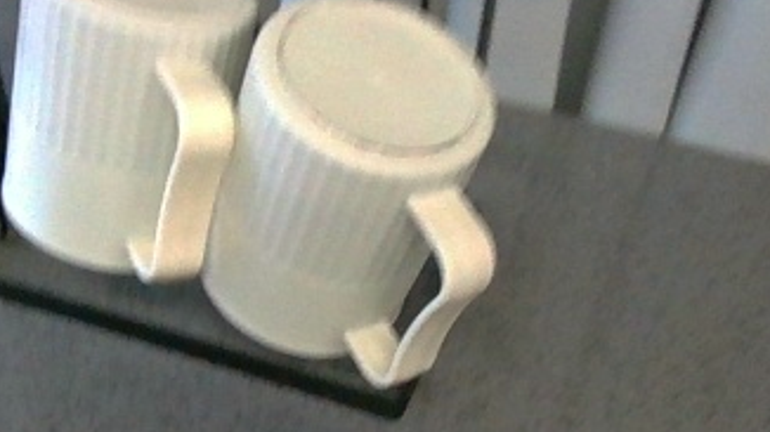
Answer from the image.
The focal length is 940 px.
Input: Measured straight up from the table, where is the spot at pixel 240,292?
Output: 7.6 cm
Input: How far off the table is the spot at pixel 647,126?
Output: 0.0 cm
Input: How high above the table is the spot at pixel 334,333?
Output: 6.3 cm
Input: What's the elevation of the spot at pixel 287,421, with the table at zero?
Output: 0.0 cm
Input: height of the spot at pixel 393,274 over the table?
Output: 9.8 cm
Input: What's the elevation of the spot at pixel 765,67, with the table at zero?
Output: 5.4 cm
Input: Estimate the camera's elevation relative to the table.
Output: 29.8 cm
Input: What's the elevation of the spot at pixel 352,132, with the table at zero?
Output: 14.8 cm
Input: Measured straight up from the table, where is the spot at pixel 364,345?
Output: 6.1 cm
